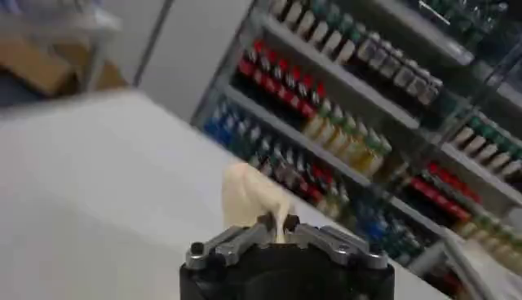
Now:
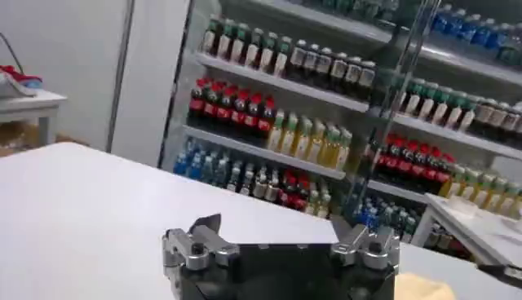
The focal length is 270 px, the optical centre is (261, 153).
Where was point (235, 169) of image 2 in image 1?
[264, 145]
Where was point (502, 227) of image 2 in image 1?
[509, 284]
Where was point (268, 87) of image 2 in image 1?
[323, 72]
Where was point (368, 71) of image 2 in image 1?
[432, 89]
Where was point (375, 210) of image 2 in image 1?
[385, 224]
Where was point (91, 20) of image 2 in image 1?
out of view
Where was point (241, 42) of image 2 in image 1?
[313, 16]
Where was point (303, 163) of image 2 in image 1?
[333, 159]
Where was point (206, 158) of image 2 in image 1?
[239, 124]
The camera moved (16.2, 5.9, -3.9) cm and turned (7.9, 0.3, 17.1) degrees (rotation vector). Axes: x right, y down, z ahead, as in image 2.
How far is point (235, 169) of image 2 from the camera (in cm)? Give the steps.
Match in image 1: (264, 145)
Lens distortion: small
Without the rotation = (264, 145) rotated by (-7.9, -0.3, -17.1) degrees = (266, 181)
Disparity in x = 266 − 235 = 31 px
Pixels from centre = 266 − 261 = 5 px
Depth = (focal length × move right − pixels from centre × move ahead) ÷ disparity = (270 × 16.2 − 5 × (-3.9)) ÷ 31 = (4374 − (-19.5)) ÷ 31 = 4393.5 ÷ 31 = 141.7 cm
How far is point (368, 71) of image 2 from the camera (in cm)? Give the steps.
Match in image 1: (432, 89)
Lens distortion: small
Without the rotation = (432, 89) rotated by (-7.9, -0.3, -17.1) degrees = (404, 82)
Disparity in x = 404 − 368 = 36 px
Pixels from centre = 404 − 261 = 143 px
Depth = (focal length × move right − pixels from centre × move ahead) ÷ disparity = (270 × 16.2 − 143 × (-3.9)) ÷ 36 = (4374 − (-557.7)) ÷ 36 = 4931.7 ÷ 36 = 137.0 cm
